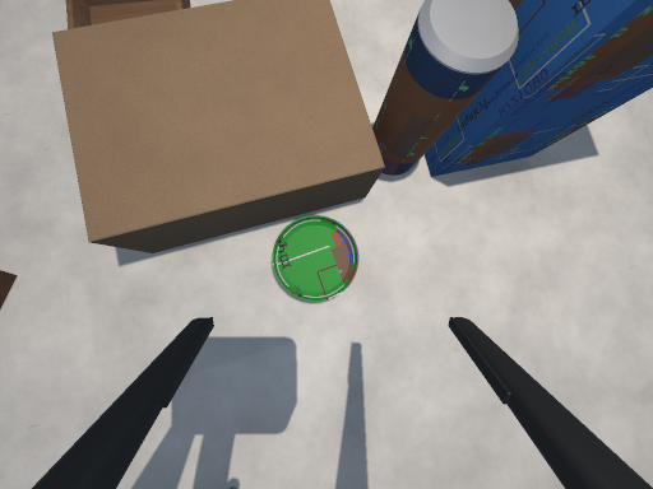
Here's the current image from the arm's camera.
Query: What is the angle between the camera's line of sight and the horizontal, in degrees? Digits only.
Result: 81
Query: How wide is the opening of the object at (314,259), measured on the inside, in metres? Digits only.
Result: 0.074
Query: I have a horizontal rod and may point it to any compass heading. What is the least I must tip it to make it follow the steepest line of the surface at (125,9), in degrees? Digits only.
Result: 1
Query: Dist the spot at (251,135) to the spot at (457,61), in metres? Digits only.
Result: 0.129
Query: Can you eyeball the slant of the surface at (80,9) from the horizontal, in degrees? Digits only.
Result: 90
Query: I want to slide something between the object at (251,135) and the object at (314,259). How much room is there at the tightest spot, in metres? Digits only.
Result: 0.006
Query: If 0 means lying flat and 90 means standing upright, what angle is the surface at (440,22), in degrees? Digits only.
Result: 0
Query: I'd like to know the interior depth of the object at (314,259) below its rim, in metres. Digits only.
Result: 0.009
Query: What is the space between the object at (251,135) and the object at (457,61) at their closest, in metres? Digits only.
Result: 0.013
